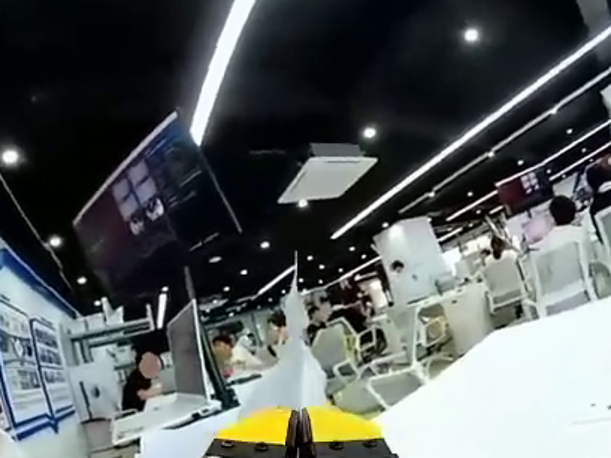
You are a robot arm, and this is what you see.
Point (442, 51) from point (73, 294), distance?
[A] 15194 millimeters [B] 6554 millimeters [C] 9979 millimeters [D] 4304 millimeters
B
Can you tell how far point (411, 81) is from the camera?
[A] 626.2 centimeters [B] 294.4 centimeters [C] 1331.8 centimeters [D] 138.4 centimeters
B
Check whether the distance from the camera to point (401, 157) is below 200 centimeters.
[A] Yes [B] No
B
